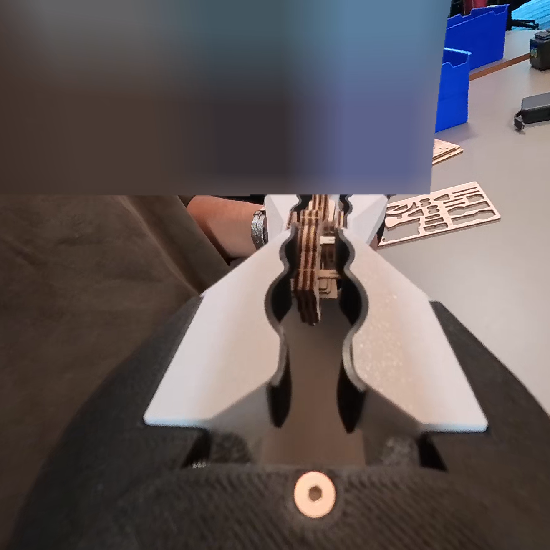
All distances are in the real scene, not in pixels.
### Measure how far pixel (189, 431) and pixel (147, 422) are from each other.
0.8 centimetres

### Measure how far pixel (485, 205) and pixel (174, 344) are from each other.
36.9 centimetres

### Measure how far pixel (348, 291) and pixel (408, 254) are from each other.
25.5 centimetres

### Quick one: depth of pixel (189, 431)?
6.6 centimetres

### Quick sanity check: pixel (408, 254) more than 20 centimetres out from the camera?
yes

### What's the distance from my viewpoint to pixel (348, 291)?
10.3 centimetres

